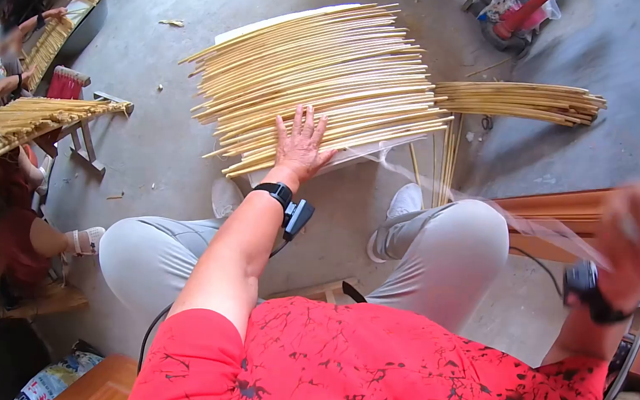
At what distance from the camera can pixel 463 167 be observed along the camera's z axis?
0.82 meters

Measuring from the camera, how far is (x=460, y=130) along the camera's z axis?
32.47 inches

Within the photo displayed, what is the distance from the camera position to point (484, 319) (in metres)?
0.82

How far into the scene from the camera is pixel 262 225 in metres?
0.34

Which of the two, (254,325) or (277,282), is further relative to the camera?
(277,282)

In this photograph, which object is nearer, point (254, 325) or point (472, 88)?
point (254, 325)

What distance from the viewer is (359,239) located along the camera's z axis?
2.467 feet

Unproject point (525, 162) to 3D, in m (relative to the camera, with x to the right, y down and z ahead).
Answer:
(0.548, -0.109, 0.528)

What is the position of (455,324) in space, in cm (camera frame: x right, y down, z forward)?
(21.2, 19.5, 33.1)

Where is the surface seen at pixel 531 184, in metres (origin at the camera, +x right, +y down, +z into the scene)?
(0.501, -0.044, 0.462)

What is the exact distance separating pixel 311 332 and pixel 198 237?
11.97 inches

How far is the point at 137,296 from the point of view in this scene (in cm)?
27.2

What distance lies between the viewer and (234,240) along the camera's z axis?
0.983ft

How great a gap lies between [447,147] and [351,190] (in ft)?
1.28

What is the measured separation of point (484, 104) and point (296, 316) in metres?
0.76

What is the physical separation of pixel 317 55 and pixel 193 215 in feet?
1.81

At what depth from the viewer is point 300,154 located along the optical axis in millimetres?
475

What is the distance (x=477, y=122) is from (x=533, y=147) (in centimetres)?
35.7

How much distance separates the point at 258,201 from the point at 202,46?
0.79 m

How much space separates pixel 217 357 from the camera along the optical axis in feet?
0.53
